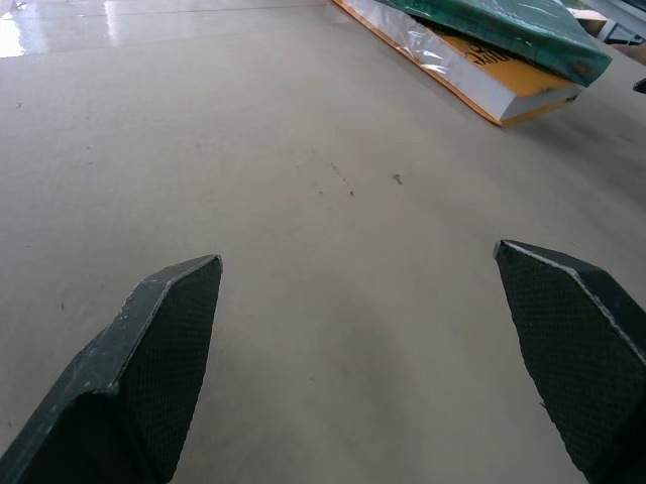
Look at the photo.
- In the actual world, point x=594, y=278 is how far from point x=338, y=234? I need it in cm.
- 12 cm
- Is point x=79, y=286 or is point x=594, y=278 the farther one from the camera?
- point x=79, y=286
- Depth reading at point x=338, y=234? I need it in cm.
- 18 cm
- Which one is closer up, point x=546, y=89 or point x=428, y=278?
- point x=428, y=278
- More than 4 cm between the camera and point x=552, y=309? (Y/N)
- Y
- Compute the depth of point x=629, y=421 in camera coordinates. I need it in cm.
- 6 cm
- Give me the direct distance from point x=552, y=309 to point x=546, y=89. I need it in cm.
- 31 cm
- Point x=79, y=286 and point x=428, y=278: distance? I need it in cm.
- 14 cm
